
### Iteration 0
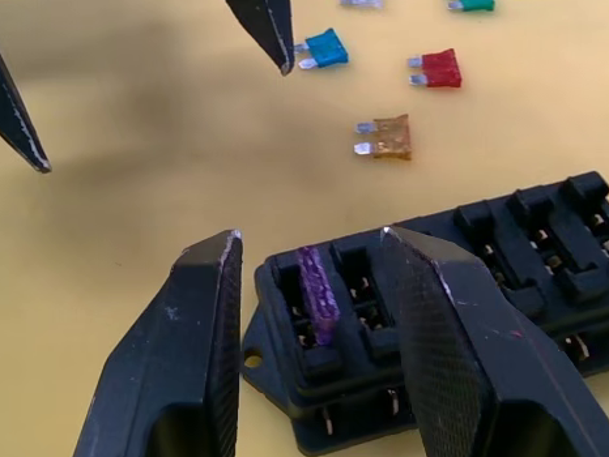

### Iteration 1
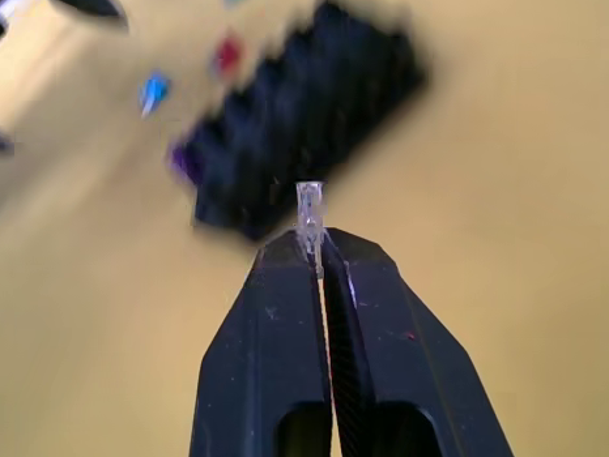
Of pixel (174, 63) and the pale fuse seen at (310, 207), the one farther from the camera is pixel (174, 63).
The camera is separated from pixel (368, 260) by 8.0 centimetres.
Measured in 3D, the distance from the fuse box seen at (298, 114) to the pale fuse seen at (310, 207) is 10.2 centimetres.
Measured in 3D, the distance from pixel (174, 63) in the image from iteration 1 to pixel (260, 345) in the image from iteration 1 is 26.4 centimetres.
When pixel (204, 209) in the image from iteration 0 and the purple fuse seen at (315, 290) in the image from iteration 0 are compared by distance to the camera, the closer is the purple fuse seen at (315, 290) in the image from iteration 0.
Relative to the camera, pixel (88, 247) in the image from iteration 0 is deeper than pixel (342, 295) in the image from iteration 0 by 2.6 centimetres.
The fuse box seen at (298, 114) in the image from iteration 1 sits 19.4 centimetres from the camera.
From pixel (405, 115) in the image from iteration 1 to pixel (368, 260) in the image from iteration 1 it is 13.6 centimetres.
